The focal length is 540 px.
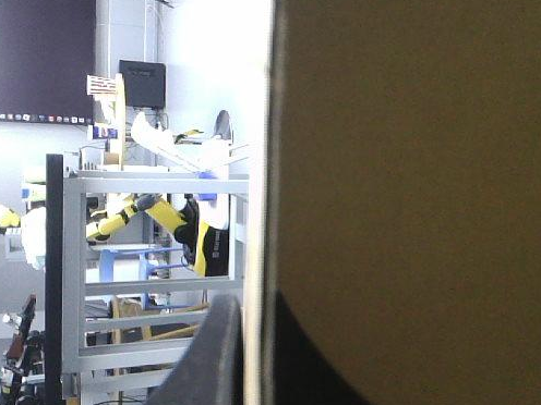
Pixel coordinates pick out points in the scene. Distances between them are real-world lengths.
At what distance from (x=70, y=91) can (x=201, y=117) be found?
1.468 meters

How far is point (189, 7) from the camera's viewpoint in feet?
15.644

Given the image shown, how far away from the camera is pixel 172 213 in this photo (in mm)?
3326

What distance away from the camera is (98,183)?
1644 millimetres

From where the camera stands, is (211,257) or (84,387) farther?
(211,257)

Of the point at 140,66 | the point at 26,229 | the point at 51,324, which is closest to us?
the point at 51,324

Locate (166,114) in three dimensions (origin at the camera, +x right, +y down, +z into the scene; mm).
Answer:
(-1037, -876, 5307)

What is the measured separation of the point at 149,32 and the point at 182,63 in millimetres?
674

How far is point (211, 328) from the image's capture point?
9.9 cm

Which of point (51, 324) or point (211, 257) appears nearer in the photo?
point (51, 324)

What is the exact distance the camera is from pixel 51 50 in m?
4.949

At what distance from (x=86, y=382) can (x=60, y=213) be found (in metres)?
0.633

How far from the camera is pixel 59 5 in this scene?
193.93 inches

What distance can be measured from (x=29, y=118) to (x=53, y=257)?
12.601 feet

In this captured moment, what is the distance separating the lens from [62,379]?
176.6 cm

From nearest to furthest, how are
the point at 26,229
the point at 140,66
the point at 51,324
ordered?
the point at 51,324, the point at 26,229, the point at 140,66

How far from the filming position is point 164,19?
530.0cm

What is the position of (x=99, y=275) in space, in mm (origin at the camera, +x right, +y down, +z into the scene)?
(-1313, 567, 4106)

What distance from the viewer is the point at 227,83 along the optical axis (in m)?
4.035

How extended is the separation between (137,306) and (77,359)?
2.185 m

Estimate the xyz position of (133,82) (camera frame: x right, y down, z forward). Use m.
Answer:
(-1.335, -1.179, 5.188)

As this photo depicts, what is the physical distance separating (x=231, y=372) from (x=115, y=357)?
1.822 meters

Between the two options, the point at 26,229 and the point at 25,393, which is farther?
the point at 26,229
